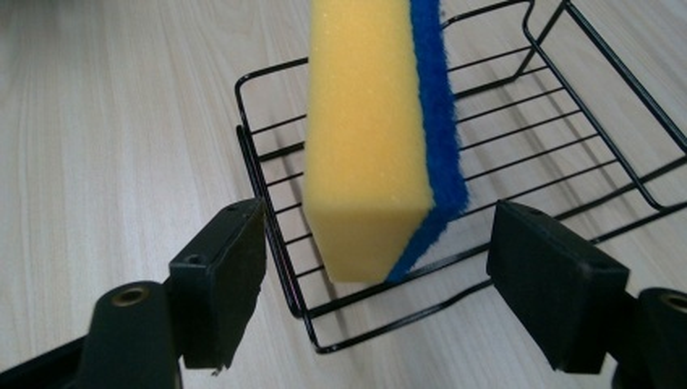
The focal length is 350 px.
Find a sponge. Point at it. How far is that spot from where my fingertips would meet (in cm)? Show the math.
Where the fingertips would meet: at (370, 214), depth ≈ 11.2 cm
Sponge: at (384, 190), depth ≈ 7.1 cm
Ahead = object depth − fingertip depth = 7.1 − 11.2 = -4.1 cm
Right of the fingertips ≈ 0.0 cm
Down from the fingertips ≈ -0.7 cm
Total distance = √(ahead² + right² + down²) = √((-4.1)² + 0.0² + (-0.7)²) = 4.2 cm
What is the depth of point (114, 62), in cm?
27.3
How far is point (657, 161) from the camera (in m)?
0.24
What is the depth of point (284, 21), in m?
0.29
